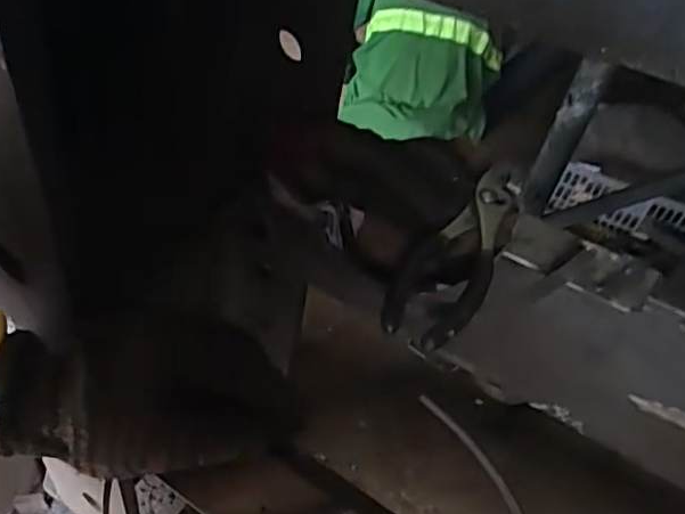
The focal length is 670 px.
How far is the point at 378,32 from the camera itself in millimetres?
1686

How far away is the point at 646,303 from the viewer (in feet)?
1.69

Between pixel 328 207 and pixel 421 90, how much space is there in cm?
122.9

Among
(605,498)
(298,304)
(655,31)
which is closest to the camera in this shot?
(655,31)

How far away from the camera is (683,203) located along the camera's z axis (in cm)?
176.0

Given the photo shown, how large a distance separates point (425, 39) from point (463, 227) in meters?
1.24

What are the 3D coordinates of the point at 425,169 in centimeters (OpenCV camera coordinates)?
(6.1, -6.8, 55.3)

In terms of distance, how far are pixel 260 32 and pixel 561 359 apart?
36.8 centimetres

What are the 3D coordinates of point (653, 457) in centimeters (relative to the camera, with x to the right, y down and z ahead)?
(25.0, 16.7, 60.3)

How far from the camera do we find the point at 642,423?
1.926ft

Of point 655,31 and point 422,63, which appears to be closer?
point 655,31

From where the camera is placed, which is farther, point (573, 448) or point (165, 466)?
point (573, 448)

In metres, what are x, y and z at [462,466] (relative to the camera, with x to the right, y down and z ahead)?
(0.270, 0.496, 1.636)

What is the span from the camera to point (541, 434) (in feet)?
4.91

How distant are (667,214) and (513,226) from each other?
4.452 feet

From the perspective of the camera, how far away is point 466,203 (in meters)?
0.53

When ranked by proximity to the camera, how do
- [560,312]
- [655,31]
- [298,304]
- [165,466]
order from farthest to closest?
[298,304]
[560,312]
[165,466]
[655,31]

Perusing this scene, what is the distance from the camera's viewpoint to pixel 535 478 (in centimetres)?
149.7

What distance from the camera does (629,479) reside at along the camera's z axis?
1431 mm

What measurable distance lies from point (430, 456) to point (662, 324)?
3.946 ft

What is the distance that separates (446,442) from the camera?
5.390ft

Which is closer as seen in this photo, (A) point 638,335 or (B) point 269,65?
(A) point 638,335

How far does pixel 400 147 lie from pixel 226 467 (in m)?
0.32
